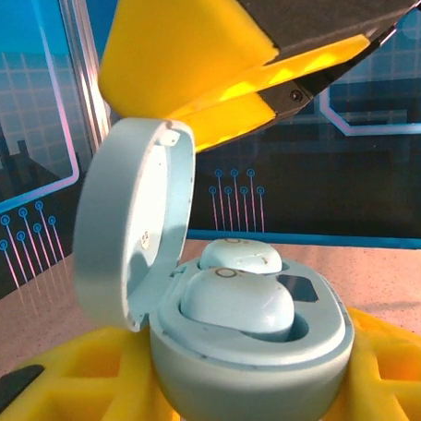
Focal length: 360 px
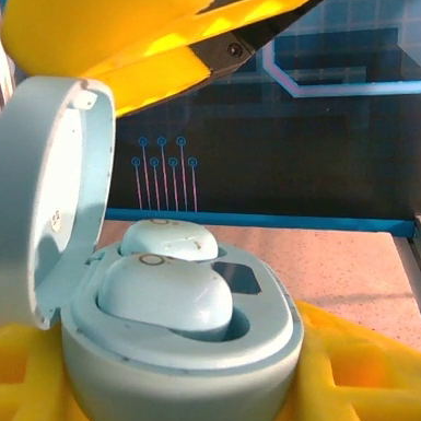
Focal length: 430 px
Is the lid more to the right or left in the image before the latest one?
Left.
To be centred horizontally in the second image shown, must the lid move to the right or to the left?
Right.
